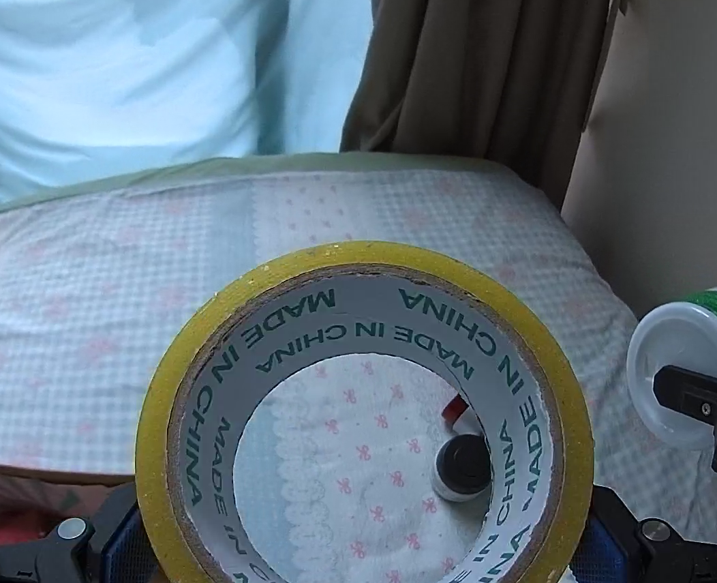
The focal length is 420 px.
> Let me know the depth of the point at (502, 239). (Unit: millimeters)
601
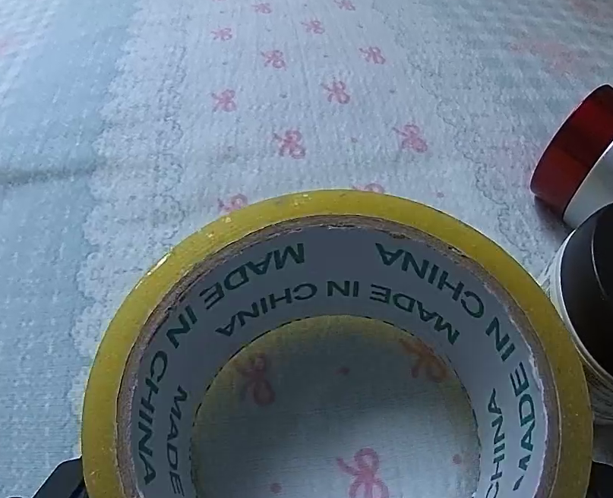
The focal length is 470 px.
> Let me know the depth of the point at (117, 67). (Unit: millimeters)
211
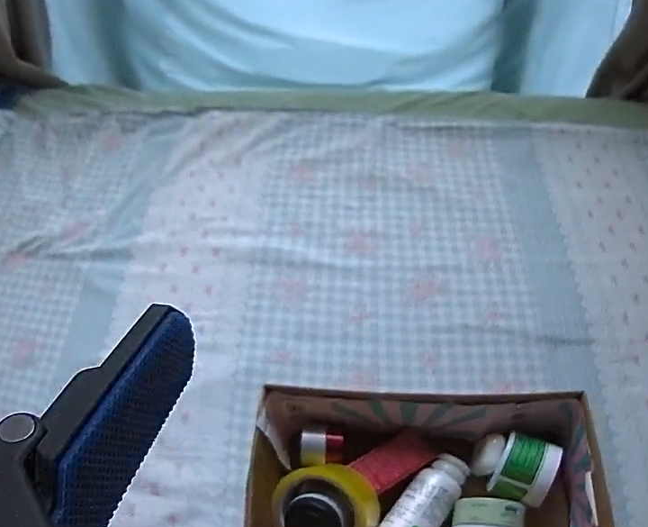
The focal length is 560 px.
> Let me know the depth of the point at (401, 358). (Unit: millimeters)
642
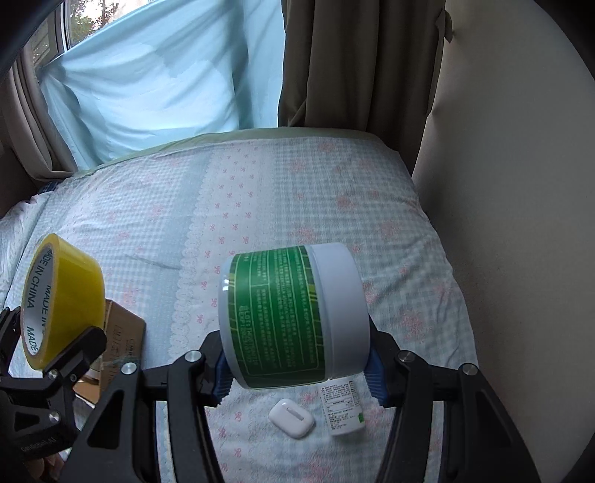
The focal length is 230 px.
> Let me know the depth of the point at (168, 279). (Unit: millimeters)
379
